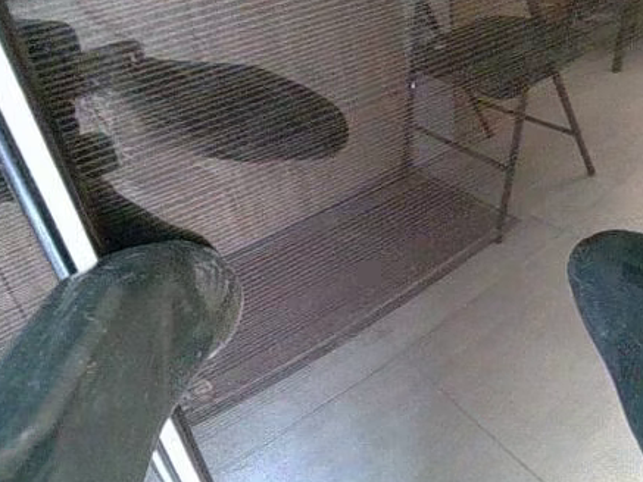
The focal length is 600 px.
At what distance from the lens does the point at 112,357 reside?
7.1 cm

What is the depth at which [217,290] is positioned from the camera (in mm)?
97

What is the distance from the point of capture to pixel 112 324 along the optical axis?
71 millimetres

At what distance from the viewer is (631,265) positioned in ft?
0.29
